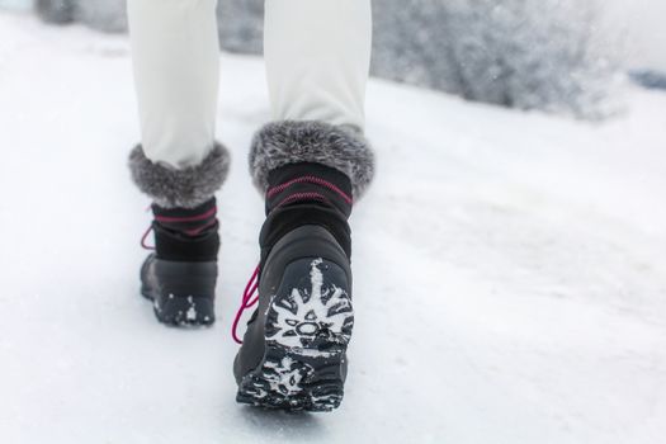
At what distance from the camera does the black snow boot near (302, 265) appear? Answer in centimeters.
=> Approximately 114.0 cm.
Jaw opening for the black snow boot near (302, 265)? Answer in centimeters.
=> Approximately 10.1 cm.
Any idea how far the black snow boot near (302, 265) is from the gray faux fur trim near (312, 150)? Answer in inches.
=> Approximately 6.8 in.
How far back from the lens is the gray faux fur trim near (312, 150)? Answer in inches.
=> Approximately 49.2 in.
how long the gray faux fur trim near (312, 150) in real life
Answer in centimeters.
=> Approximately 14.8 cm.
